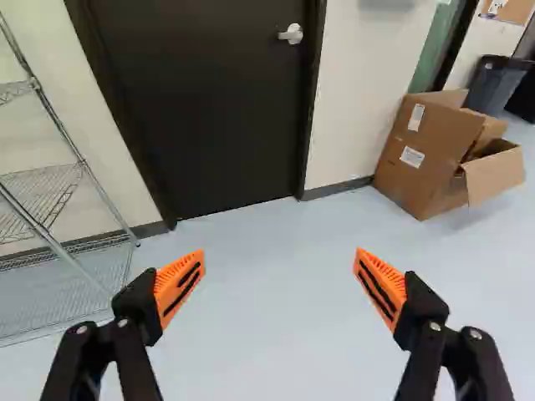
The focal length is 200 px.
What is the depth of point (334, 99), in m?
1.160
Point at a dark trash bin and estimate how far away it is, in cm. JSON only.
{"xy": [493, 83], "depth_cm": 228.7}
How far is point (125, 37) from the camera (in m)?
0.801
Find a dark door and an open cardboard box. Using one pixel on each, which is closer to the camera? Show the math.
Dark door: pixel (210, 100), depth: about 102.1 cm
Open cardboard box: pixel (426, 159), depth: about 120.0 cm
Comparison: 102.1 < 120.0
Answer: dark door
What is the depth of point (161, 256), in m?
1.141
